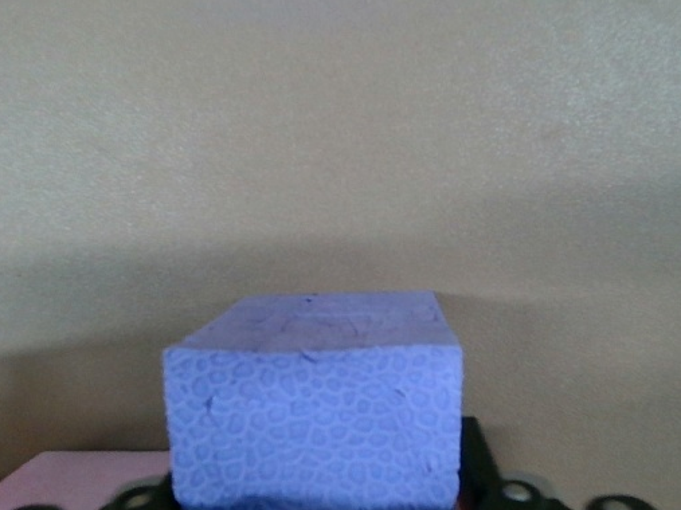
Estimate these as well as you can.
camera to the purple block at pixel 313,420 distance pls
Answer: 4.0 inches
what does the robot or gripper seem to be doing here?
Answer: it looks like it's gripping or picking up a block.
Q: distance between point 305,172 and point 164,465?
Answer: 4.2 inches
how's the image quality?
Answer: a bit soft and grainy, with dim, uneven light
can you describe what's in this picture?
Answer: a blue-purple foam-looking block with a pebbly textured front sits in the middle, with black gripper parts around its base. part of a pink object shows at the lower left. behind everything is a plain beige-tan surface.
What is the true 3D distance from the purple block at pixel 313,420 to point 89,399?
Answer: 4.4 inches
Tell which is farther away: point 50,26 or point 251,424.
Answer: Point 50,26
